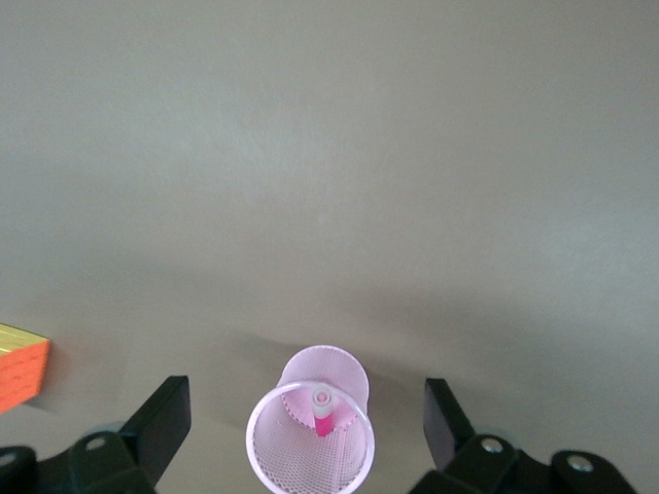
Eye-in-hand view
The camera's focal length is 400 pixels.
- Could you estimate how far the spot at pixel column 195, row 418 is from the camera?
- 38.4 cm
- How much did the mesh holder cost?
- The photo can't show what it cost.
- Compare the depth of the marker at column 324, row 413 and the spot at pixel column 115, row 166; which is closer to the camera?
- the marker at column 324, row 413
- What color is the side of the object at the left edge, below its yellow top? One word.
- Orange
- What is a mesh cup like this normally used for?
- Holding pens and pencils
- the cup at column 293, row 468 further than 20 cm from cam
Return a boolean.
- true
